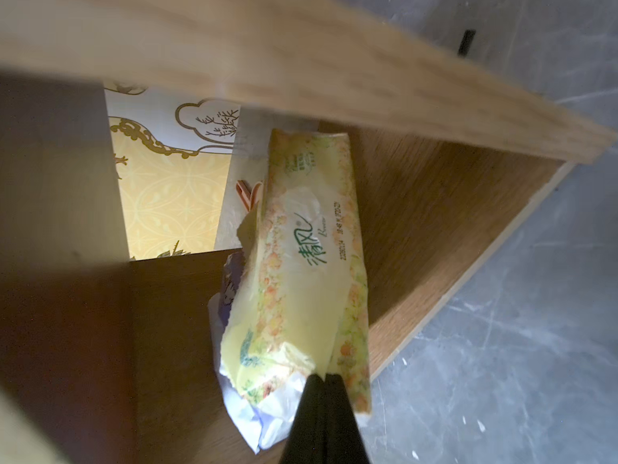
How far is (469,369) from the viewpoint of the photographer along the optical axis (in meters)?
0.144

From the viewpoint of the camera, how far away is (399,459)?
0.193 meters

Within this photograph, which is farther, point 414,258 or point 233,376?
point 414,258

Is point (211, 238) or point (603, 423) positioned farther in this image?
point (211, 238)

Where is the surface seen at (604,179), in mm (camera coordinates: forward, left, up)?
(96, -111, 18)

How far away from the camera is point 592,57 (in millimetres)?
97

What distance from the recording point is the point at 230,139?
51.3cm

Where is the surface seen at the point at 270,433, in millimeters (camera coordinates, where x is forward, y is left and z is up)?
(211, 30, -147)

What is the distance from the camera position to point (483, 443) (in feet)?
0.459

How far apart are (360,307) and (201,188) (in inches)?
21.51

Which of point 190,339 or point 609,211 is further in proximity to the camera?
point 190,339

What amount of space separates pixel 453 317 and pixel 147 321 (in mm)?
308

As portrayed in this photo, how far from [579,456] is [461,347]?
0.184 feet

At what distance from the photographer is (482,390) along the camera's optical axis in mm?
139

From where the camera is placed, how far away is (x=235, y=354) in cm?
11.0

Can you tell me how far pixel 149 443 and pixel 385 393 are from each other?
0.209 m

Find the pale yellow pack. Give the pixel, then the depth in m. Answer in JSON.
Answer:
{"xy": [301, 264], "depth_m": 0.110}

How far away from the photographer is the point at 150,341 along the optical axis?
29.3cm
